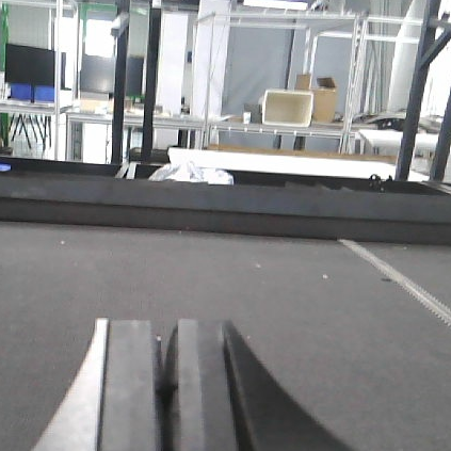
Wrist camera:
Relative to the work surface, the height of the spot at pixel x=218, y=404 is 8 in.
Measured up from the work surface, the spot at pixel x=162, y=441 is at 8 in.
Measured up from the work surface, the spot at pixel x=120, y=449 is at 8 in.
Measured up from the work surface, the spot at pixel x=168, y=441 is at 8 in.
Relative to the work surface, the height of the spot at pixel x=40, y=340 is 0 in.
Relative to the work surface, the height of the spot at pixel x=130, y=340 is 8 in.
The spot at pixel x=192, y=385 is 8 in above the work surface.
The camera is 10 in above the work surface.
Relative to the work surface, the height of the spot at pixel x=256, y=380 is 8 in.
